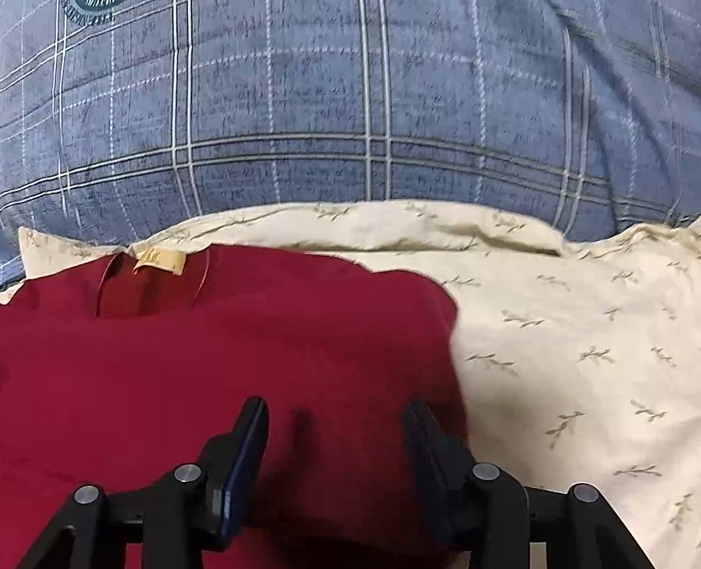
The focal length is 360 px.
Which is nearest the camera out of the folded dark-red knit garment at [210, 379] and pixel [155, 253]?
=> folded dark-red knit garment at [210, 379]
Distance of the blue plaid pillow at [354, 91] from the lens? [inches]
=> 9.1
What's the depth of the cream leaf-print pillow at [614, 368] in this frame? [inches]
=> 6.3
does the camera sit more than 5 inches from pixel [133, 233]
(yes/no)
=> yes
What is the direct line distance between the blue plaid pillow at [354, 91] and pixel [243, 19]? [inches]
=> 4.3
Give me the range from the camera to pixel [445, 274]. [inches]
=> 9.4
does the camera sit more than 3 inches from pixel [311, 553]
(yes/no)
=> yes
